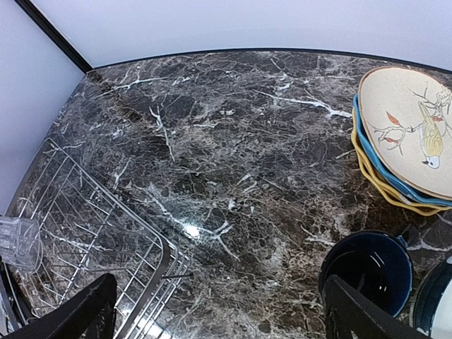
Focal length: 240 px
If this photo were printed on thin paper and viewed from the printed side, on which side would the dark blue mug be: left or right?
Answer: right
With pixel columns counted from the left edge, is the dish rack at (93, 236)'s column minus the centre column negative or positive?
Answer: negative
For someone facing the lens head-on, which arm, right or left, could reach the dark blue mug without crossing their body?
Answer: left
